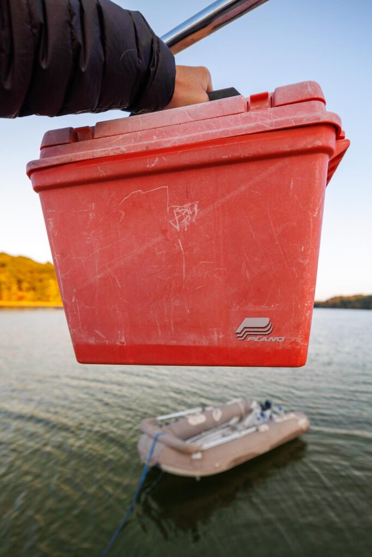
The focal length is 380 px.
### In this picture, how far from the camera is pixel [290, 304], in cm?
Somewhere near 44.9 cm.

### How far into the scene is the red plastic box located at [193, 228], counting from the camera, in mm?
The camera is 443 mm from the red plastic box located at [193, 228].

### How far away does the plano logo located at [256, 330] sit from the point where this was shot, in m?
I'd say 0.457 m.

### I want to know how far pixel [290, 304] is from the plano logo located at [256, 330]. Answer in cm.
Looks like 5.0 cm.

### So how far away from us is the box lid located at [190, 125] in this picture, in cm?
I'd say 43.2 cm.

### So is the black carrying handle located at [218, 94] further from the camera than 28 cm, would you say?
Yes

